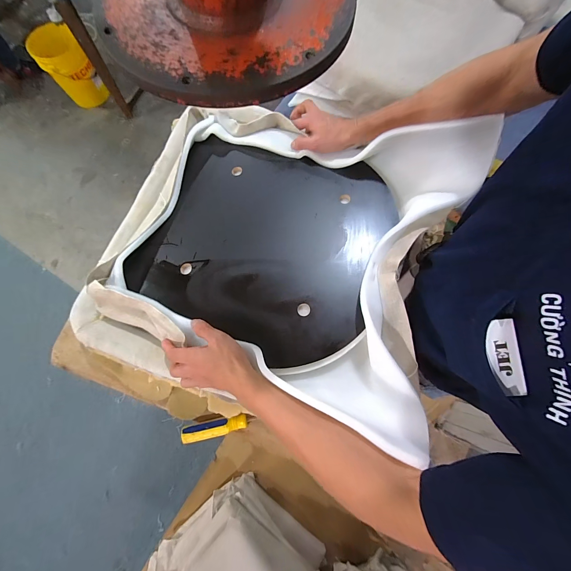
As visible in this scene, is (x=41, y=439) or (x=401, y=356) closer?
(x=401, y=356)

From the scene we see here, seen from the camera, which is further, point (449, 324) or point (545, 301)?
point (449, 324)

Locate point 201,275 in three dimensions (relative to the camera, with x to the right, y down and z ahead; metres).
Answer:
(-0.144, -0.018, 0.481)

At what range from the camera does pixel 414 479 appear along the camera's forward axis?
0.267 metres

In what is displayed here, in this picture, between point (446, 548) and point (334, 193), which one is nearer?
point (446, 548)

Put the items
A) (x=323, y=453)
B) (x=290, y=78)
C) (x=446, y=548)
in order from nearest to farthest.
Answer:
(x=290, y=78), (x=446, y=548), (x=323, y=453)

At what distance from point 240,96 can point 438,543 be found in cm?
34.9

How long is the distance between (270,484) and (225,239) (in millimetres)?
1278

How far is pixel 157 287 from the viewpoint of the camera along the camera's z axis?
0.481 metres

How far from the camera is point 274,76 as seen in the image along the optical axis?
140mm

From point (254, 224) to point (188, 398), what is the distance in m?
0.334

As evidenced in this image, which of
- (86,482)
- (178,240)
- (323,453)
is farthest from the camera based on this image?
(86,482)

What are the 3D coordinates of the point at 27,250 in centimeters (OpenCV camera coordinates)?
(-166.0, -22.9, 182.4)

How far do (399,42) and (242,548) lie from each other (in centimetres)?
158.4

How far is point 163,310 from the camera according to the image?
443mm

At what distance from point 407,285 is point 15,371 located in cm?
241.0

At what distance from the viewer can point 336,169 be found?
1.730 feet

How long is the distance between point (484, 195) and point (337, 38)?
271 millimetres

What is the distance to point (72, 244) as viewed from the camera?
174.0cm

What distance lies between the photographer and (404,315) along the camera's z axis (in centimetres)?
41.7

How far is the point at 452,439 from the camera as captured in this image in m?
1.149

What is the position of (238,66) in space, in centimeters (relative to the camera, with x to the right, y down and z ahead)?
(-2.4, -11.2, 14.1)

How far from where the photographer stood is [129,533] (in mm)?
1337
